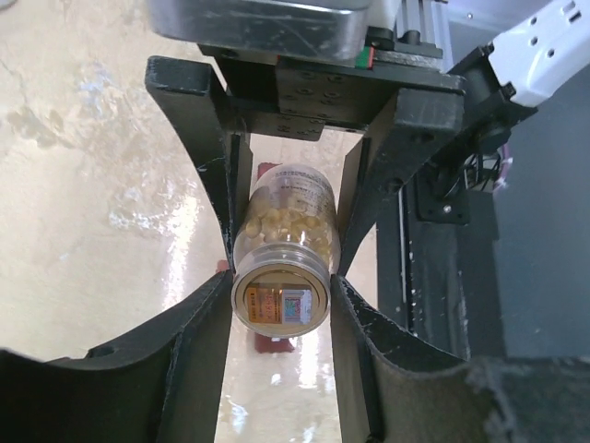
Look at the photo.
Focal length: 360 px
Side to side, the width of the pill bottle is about 5 cm.
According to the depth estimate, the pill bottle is 15 cm from the camera.
